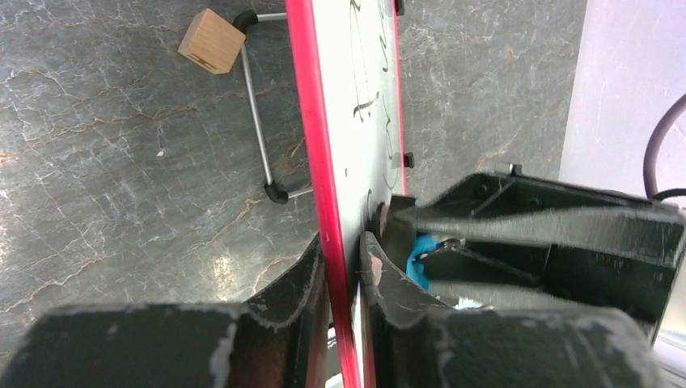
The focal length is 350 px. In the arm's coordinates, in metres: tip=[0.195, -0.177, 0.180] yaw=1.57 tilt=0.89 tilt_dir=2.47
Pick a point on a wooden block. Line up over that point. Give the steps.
Wooden block: at (213, 40)
Where the gripper would land: (214, 180)
Error right in the picture ~ -0.002 m
Error up in the picture ~ 0.101 m
Picture right, in the arm's axes = (cos(yaw), sin(yaw)) = (cos(1.57), sin(1.57)) = (0.001, 1.000)
Picture up, in the arm's axes = (-sin(yaw), cos(yaw)) = (-1.000, 0.001)
Move = error right * picture right + error up * picture up = -0.002 * (0.001, 1.000) + 0.101 * (-1.000, 0.001) = (-0.101, -0.002) m
Goal = tip + move = (0.195, -0.177) + (-0.101, -0.002) = (0.094, -0.179) m
Distance to move = sqrt((-0.101)**2 + (-0.002)**2) = 0.101 m
Lined up to begin with (within 0.02 m)? 0.101 >= 0.02, so no
